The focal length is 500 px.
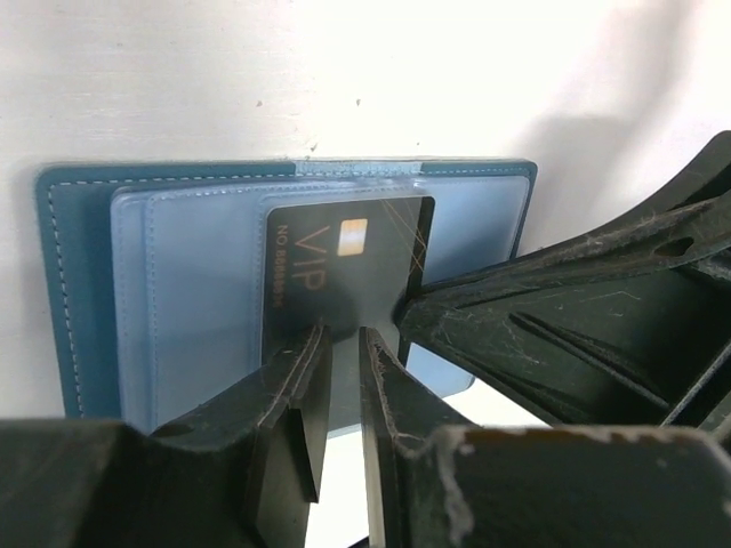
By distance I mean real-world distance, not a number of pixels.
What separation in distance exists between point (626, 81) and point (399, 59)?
0.116 m

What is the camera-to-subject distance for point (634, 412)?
14.9cm

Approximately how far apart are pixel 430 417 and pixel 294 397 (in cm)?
2.8

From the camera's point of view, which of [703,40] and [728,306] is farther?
[703,40]

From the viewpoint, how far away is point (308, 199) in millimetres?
133

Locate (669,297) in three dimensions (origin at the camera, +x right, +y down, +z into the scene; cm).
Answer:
(8.6, 0.7, 14.0)

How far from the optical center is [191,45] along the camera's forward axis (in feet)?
0.339

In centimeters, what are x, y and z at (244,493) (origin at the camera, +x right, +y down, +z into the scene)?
(-1.5, 2.6, 5.9)

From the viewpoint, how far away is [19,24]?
86 mm

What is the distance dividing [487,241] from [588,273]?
46 mm

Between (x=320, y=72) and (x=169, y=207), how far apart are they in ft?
0.162

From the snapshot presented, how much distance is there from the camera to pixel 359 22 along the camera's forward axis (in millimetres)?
123

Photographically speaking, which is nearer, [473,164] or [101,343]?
[101,343]

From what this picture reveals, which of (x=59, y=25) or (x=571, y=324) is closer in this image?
(x=59, y=25)

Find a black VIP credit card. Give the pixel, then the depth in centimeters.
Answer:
(346, 257), 14.7 centimeters

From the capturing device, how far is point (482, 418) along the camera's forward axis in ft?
0.839

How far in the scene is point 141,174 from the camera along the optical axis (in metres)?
0.108

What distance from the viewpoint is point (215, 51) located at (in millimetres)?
107
